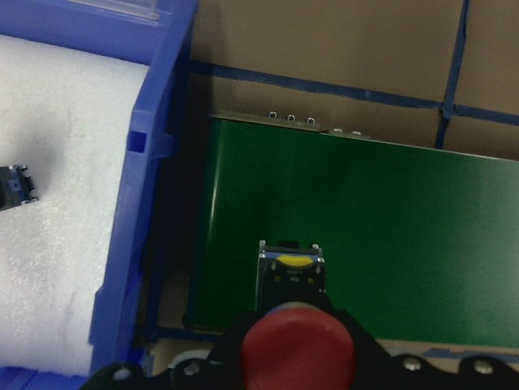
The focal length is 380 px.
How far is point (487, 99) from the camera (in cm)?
35.4
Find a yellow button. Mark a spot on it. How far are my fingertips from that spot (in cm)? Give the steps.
Where the fingertips would meet: at (290, 331), depth ≈ 16.0 cm
Yellow button: at (290, 260), depth ≈ 17.1 cm
Forward = object depth - fingertip depth = 17.1 - 16.0 = 1.1 cm
Right of the fingertips ≈ 0.1 cm
Down from the fingertips ≈ -2.8 cm
Straight-line distance = √(forward² + right² + down²) = √(1.1² + 0.1² + (-2.8)²) = 3.0 cm
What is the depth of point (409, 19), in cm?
33.8
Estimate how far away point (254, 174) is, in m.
0.268
